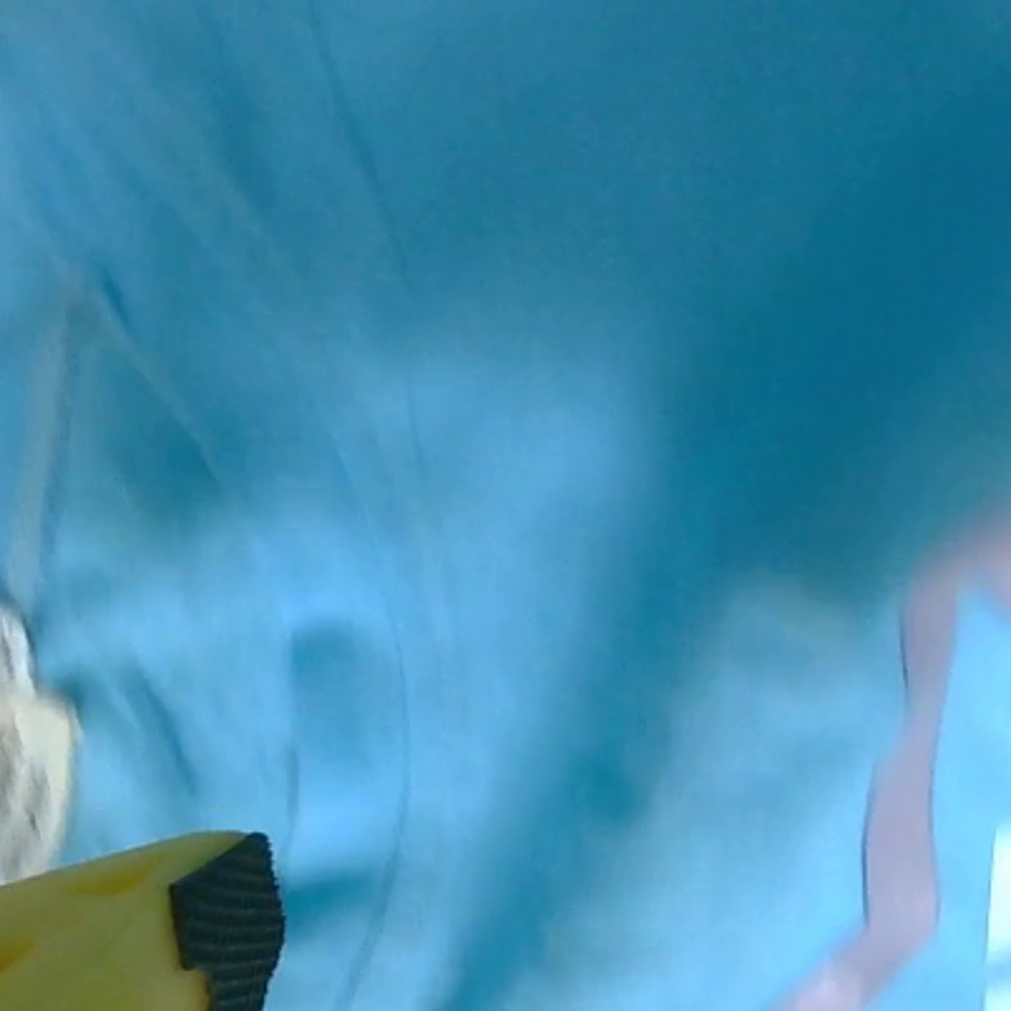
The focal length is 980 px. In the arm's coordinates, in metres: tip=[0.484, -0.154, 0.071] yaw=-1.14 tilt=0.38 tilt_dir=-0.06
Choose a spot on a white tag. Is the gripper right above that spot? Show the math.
White tag: pixel (3, 768)
Where the gripper would land: (595, 706)
Offset right in the picture ~ -0.084 m
Offset up in the picture ~ -0.005 m
Picture right, in the arm's axes = (cos(yaw), sin(yaw)) = (cos(-1.14), sin(-1.14)) = (0.418, -0.909)
Picture up, in the arm's axes = (-sin(yaw), cos(yaw)) = (0.909, 0.418)
Move = offset right * picture right + offset up * picture up = -0.084 * (0.418, -0.909) + (-0.005) * (0.909, 0.418) = (-0.040, 0.074) m
Goal = tip + move = (0.484, -0.154) + (-0.040, 0.074) = (0.444, -0.080) m
Distance to move = sqrt((-0.040)**2 + 0.074**2) = 0.084 m
Lined up (within 0.02 m)? 0.084 >= 0.02, so no
